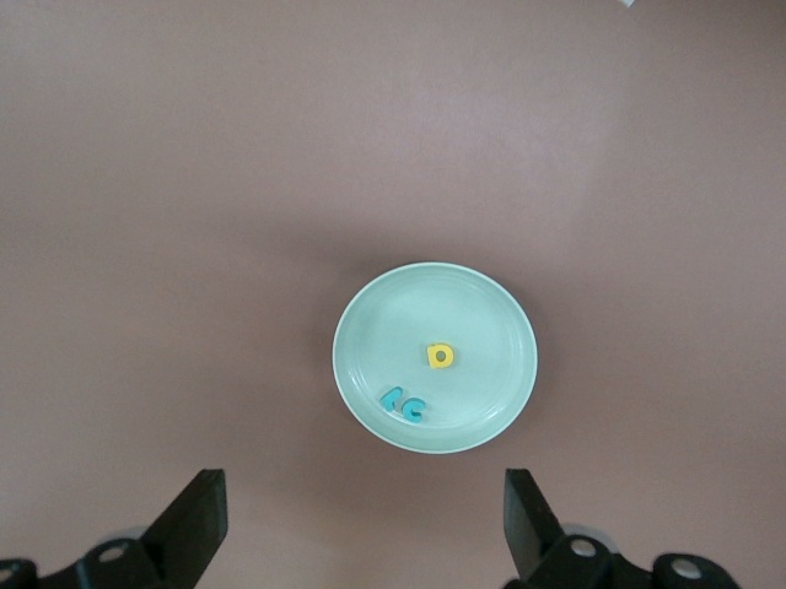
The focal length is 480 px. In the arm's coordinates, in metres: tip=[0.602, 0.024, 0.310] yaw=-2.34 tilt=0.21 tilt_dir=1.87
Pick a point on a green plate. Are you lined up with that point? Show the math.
Green plate: at (404, 320)
Going straight down, the gripper lands at: (418, 279)
Gap right in the image ≈ -0.013 m
Gap up in the image ≈ -0.044 m
Image right, in the arm's axes = (cos(yaw), sin(yaw)) = (cos(-2.34), sin(-2.34)) = (-0.696, -0.718)
Image up, in the arm's axes = (-sin(yaw), cos(yaw)) = (0.718, -0.696)
Move = gap right × image right + gap up × image up = -0.013 × (-0.696, -0.718) + (-0.044) × (0.718, -0.696) = (-0.023, 0.040) m
New position = tip + move = (0.602, 0.024) + (-0.023, 0.040) = (0.579, 0.064) m
Length of the move = √((-0.023)² + 0.040²) = 0.046 m
Lined up (within 0.02 m)? 0.046 ≥ 0.02, so no
